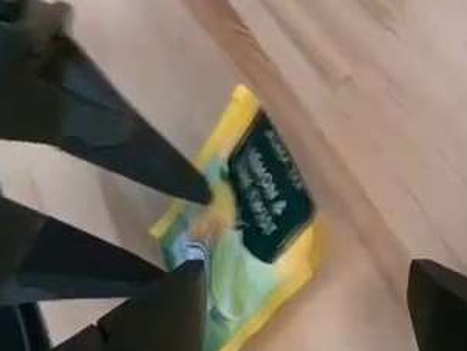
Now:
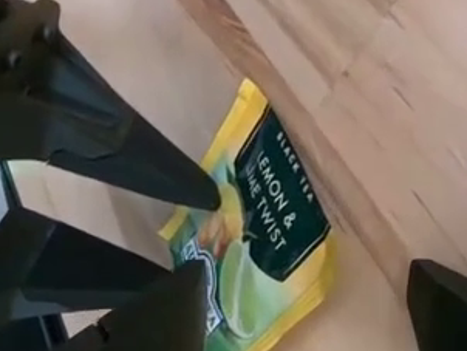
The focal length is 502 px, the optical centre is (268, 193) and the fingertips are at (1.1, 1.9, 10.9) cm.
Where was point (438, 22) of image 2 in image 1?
[432, 37]
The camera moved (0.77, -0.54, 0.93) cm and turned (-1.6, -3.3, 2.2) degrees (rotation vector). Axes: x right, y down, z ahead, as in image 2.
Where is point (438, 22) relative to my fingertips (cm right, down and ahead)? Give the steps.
Match in image 1: (432, 37)
Lens distortion: small
Without the rotation = (432, 37) rotated by (1.6, 3.3, -2.2) degrees = (460, 11)
Parallax in x = 460 - 438 = 22 px
Pixels from centre = 460 - 268 = 192 px
Depth = (focal length * move right - pixels from centre * move ahead) / parallax = (502 * 0.77 - 192 * 0.93) / 22 = (386.54 - 178.56) / 22 = 207.98 / 22 = 9.5 cm
Right of the camera = (x - centre x) * depth / focal length = (438 - 268) * 9.5 / 502 = 3.2 cm
Down from the camera = (y - centre y) * depth / focal length = (22 - 193) * 9.5 / 502 = -3.2 cm
From the fingertips = (right, down, depth) - fingertips = (3.2, -3.2, 9.5) - (1.1, 1.9, 10.9) = (2.1, -5.1, -1.4) cm
Would the fingertips close on that exact spot? no
